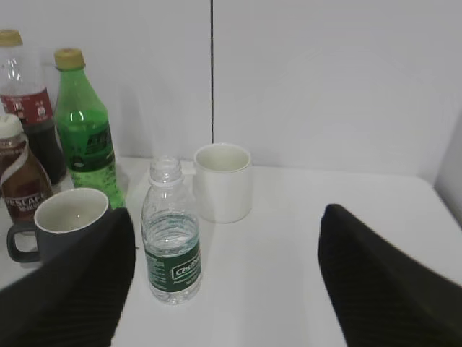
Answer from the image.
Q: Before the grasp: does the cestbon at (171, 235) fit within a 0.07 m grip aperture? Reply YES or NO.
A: YES
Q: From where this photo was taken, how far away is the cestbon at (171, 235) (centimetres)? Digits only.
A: 33.3
